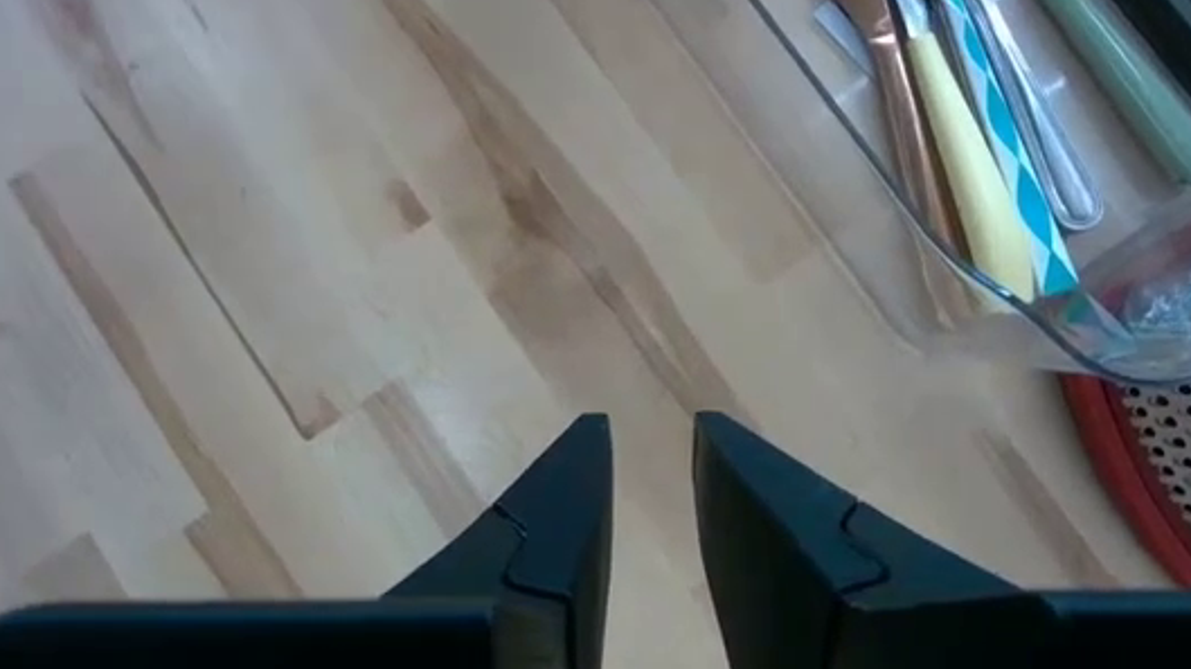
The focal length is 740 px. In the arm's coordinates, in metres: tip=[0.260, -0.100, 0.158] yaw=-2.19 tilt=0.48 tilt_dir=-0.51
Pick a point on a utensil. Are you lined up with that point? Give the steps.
Utensil: pixel (1162, 118)
Going straight down, the gripper lands at: (649, 430)
Offset right in the picture ≈ 0.195 m
Offset up in the picture ≈ 0.118 m
Picture right, in the arm's axes = (cos(yaw), sin(yaw)) = (cos(-2.19), sin(-2.19)) = (-0.580, -0.814)
Picture up, in the arm's axes = (-sin(yaw), cos(yaw)) = (0.814, -0.580)
Move = offset right × picture right + offset up × picture up = 0.195 × (-0.580, -0.814) + 0.118 × (0.814, -0.580) = (-0.017, -0.227) m
Goal = tip + move = (0.260, -0.100) + (-0.017, -0.227) = (0.243, -0.327) m
Distance to move = √((-0.017)² + (-0.227)²) = 0.228 m
Lined up (within 0.02 m)? 0.228 ≥ 0.02, so no
